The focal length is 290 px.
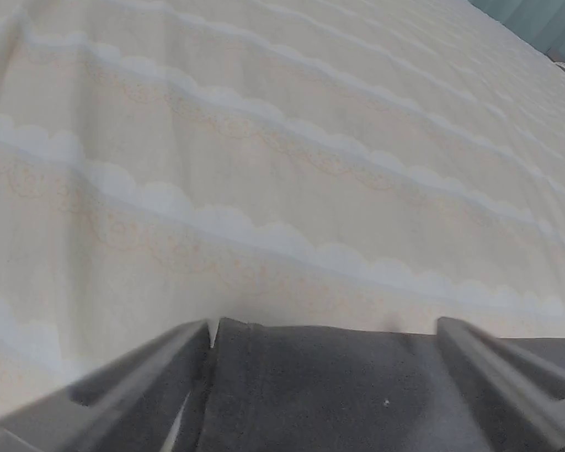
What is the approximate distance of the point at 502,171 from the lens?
210 millimetres

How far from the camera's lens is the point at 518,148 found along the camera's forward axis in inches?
9.51

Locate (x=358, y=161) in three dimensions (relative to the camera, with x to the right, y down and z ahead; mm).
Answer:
(46, -39, 167)

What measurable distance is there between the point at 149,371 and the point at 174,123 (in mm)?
119

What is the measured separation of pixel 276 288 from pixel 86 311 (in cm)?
7.5

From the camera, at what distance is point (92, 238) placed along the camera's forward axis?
0.108 m

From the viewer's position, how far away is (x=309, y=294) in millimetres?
124

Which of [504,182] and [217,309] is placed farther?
[504,182]

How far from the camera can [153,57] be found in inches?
6.26

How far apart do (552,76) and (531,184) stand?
78.7cm

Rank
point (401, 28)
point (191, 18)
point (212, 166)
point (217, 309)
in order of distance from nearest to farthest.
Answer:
point (217, 309) < point (212, 166) < point (191, 18) < point (401, 28)

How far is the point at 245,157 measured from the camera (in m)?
0.147

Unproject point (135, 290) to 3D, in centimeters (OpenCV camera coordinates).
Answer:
(-5.7, 2.6, 10.7)

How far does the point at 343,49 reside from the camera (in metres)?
0.226

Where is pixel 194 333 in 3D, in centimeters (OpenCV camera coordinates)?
(-3.0, 3.6, 9.4)

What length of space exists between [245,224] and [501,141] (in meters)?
0.277

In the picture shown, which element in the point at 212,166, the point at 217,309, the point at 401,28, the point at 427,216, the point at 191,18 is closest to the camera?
the point at 217,309

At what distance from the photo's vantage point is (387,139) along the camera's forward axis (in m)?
0.185

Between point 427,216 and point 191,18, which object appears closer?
point 427,216

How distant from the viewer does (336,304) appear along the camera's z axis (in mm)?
125

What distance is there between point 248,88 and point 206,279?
121mm

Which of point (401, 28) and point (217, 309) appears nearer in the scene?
point (217, 309)

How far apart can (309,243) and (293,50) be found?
0.533 feet
